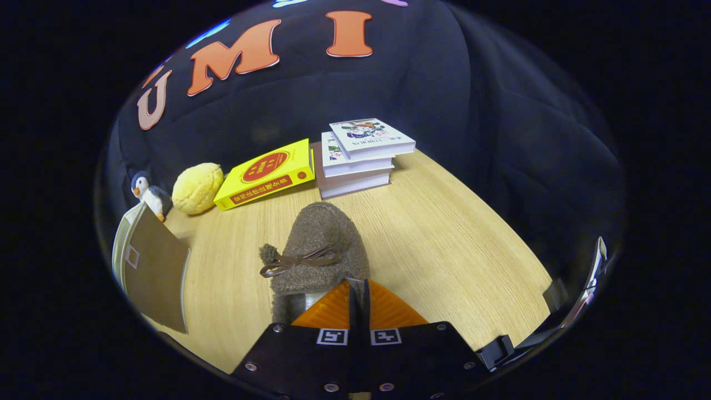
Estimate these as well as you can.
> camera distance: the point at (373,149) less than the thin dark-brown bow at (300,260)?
no
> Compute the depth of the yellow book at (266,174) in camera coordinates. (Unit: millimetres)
367
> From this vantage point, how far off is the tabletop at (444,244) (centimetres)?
27.2
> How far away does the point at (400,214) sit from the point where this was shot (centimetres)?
33.9
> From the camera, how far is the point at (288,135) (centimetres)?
57.0
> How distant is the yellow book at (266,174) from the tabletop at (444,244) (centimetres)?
39.4
